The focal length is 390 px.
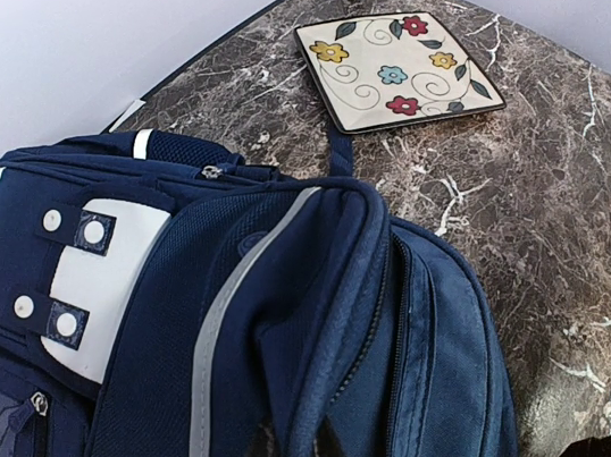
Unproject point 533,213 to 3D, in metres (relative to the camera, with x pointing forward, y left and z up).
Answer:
(0.350, -0.231, 0.014)

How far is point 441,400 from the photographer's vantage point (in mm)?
160

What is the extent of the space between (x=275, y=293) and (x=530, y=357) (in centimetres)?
27.6

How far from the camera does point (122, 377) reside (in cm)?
15.7

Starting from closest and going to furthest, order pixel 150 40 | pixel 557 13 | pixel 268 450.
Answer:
1. pixel 268 450
2. pixel 150 40
3. pixel 557 13

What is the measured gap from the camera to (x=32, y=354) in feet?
0.597

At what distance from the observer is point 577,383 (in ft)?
0.878

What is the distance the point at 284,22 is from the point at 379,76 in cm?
18.8

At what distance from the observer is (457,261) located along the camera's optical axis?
194mm

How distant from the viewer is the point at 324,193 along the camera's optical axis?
0.462 ft

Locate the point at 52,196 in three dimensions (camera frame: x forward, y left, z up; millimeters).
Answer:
(221, 167, 21)

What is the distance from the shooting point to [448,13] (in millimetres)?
527

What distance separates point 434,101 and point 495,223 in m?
0.157

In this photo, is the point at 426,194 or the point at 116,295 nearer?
the point at 116,295

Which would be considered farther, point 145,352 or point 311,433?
point 145,352

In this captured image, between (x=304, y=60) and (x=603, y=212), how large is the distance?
1.304 feet

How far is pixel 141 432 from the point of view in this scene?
14.2cm

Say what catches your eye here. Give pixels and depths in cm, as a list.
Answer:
- flowered plate (398, 69): 44.1 cm
